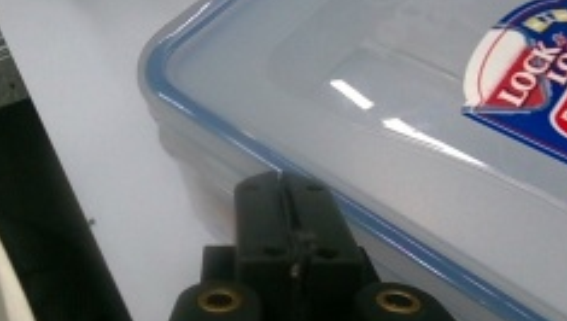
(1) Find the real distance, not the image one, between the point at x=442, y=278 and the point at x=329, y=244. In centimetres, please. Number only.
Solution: 9.1
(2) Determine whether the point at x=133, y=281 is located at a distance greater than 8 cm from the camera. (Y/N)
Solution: Y
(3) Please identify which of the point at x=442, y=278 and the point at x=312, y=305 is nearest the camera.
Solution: point at x=312, y=305
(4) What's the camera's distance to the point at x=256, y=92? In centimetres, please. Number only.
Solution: 21.2
